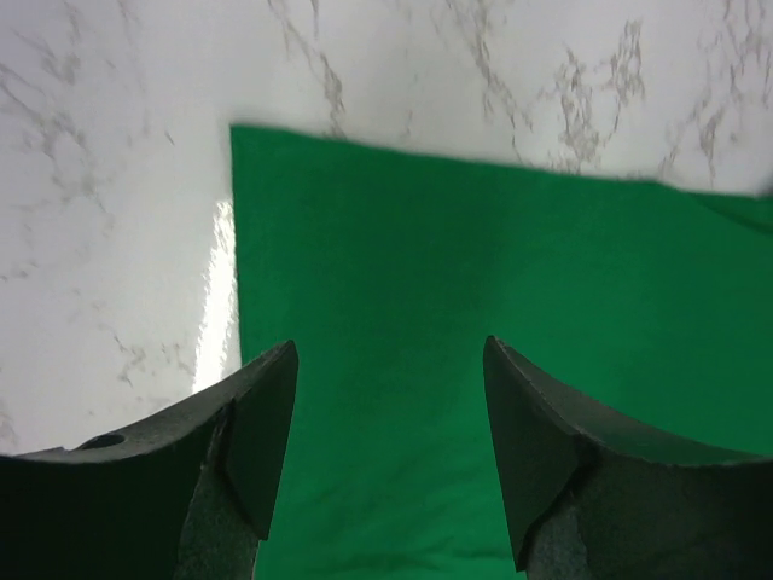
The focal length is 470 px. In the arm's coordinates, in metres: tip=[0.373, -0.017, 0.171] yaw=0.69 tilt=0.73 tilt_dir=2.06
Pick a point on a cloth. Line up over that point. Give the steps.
Cloth: at (382, 259)
Going straight down, the gripper lands at: (347, 281)
Error right in the image ≈ 0.022 m
Error up in the image ≈ 0.014 m
Image right, in the arm's axes = (cos(yaw), sin(yaw)) = (cos(0.69), sin(0.69)) = (0.771, 0.637)
Image up, in the arm's axes = (-sin(yaw), cos(yaw)) = (-0.637, 0.771)
Move = error right · image right + error up · image up = 0.022 · (0.771, 0.637) + 0.014 · (-0.637, 0.771) = (0.008, 0.025) m
Goal = tip + move = (0.373, -0.017) + (0.008, 0.025) = (0.381, 0.008) m
Distance to move = √(0.008² + 0.025²) = 0.026 m
Lined up to begin with (within 0.02 m)? 0.026 ≥ 0.02, so no
